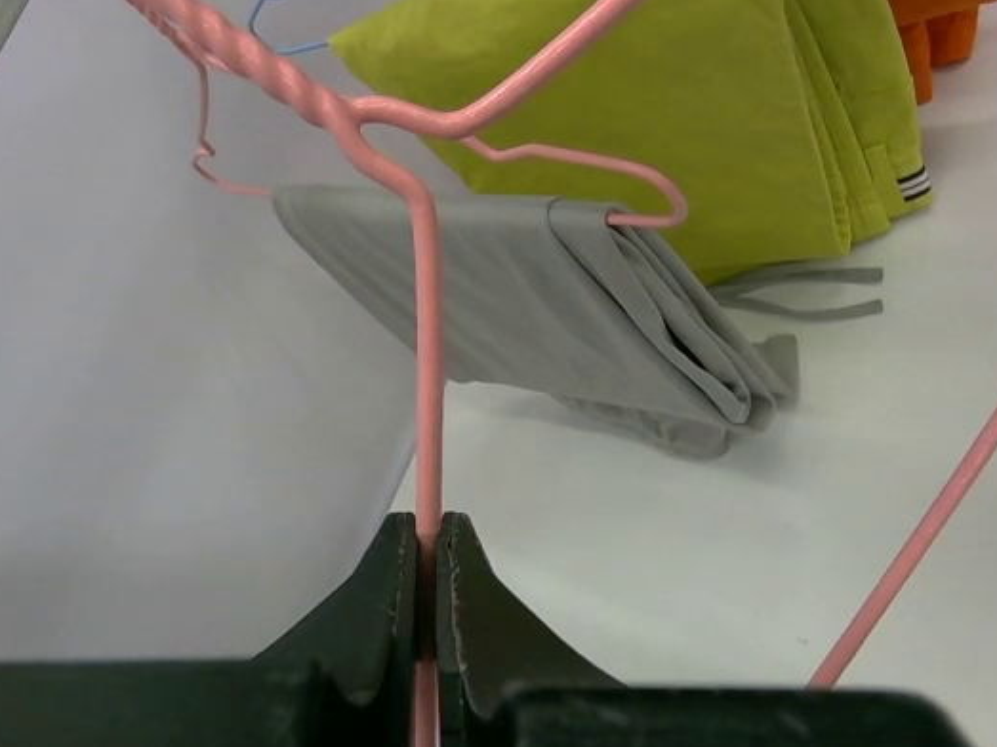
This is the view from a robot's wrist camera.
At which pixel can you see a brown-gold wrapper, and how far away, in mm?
Not found

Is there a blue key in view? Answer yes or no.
No

